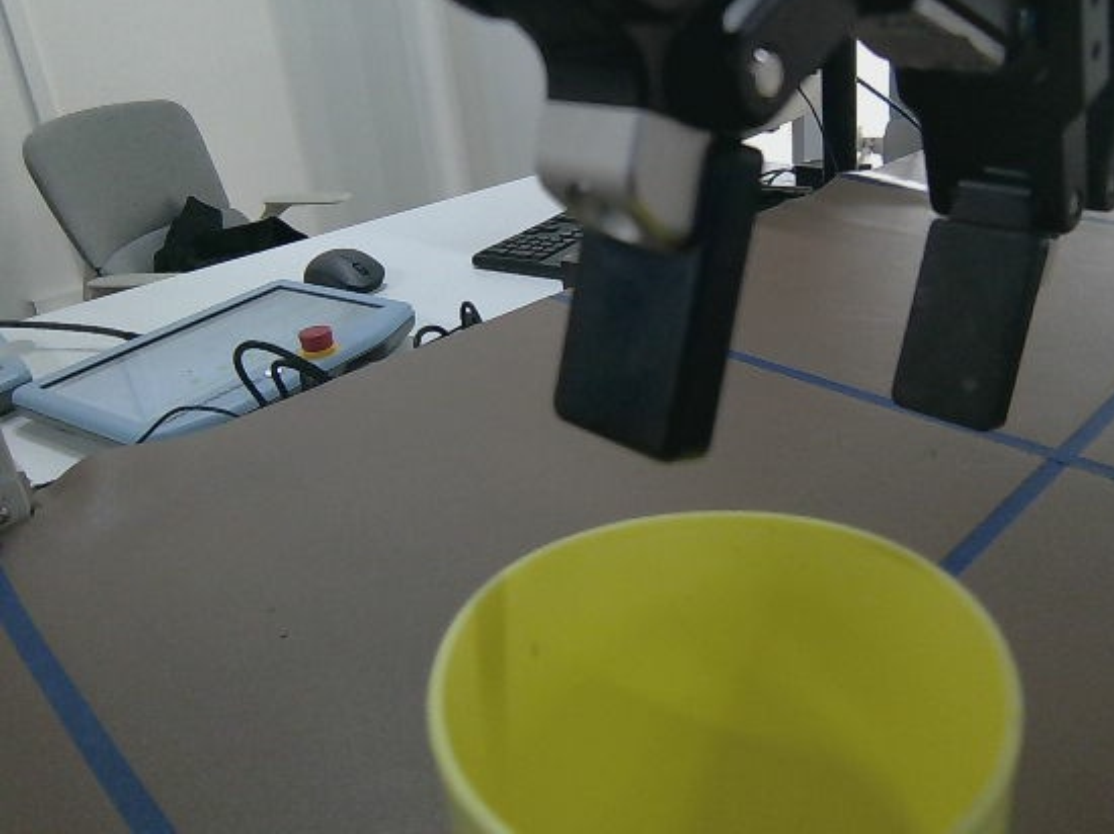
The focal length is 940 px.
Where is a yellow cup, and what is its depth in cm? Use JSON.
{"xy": [713, 671], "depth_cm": 15.7}
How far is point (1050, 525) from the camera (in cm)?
42.9
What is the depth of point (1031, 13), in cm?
15.7
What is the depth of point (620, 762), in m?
0.150
